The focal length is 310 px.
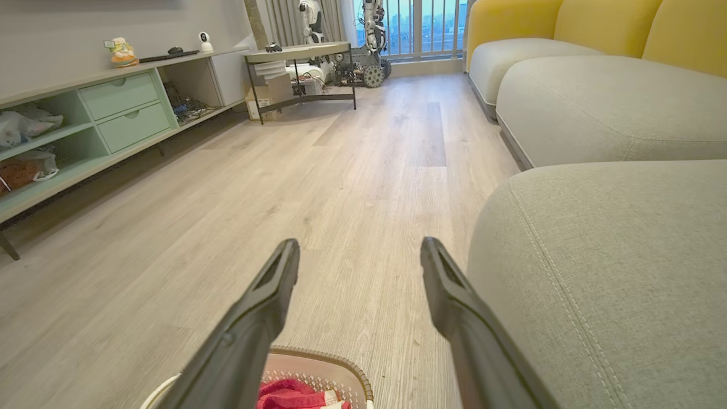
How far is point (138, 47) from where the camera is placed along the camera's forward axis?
186.7 cm

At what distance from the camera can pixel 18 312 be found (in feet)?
2.71

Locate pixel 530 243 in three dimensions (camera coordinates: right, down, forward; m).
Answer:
(0.197, 0.047, 0.370)

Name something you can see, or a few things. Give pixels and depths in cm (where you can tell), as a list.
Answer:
- metal-legged table [313, 51]: 213.5 cm
- basket [333, 354]

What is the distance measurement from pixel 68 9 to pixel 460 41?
11.415ft

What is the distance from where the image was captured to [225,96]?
214.0 cm

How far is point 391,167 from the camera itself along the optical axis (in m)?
1.42

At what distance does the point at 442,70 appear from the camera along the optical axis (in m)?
3.50

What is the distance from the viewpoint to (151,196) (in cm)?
140.9

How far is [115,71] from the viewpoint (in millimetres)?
1404

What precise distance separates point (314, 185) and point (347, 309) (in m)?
0.70

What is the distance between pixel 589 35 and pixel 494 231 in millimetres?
2089

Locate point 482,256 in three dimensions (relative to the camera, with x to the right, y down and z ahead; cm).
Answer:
(18.2, 8.1, 48.0)

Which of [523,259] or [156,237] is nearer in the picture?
[523,259]

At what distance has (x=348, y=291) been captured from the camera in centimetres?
78.7

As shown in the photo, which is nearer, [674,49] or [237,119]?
[674,49]

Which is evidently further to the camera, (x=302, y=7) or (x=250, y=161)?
(x=302, y=7)

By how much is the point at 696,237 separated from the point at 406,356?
48.7cm
